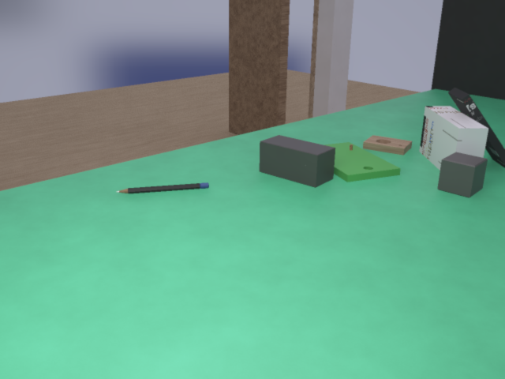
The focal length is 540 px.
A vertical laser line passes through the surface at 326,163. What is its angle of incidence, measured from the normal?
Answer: 90°
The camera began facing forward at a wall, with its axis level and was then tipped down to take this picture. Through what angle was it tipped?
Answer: 21°
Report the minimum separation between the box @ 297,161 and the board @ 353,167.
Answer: 1.3 cm
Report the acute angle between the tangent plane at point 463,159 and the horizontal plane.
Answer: 2°
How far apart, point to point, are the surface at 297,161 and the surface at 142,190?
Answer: 21.2 cm
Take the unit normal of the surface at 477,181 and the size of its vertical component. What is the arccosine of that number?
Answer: 90°
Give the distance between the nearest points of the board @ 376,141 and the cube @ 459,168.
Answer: 12.6 cm
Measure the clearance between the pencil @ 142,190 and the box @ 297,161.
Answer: 9.5 cm
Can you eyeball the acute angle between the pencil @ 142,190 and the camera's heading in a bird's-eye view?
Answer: 76°
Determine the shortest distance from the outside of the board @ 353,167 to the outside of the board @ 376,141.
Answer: 2.1 cm
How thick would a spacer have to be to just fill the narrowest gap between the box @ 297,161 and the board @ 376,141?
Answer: 16.2 cm
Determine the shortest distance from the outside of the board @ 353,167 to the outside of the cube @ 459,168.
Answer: 6.5 cm
